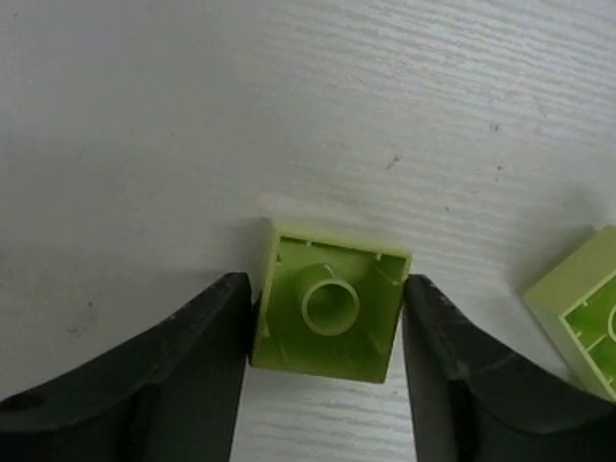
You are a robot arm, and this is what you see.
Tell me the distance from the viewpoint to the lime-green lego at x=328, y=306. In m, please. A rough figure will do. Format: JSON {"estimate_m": 0.14}
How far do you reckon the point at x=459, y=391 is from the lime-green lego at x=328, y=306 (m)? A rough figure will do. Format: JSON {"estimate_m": 0.06}
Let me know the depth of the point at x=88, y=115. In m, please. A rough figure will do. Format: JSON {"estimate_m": 0.15}
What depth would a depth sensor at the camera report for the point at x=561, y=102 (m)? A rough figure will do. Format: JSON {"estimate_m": 0.16}
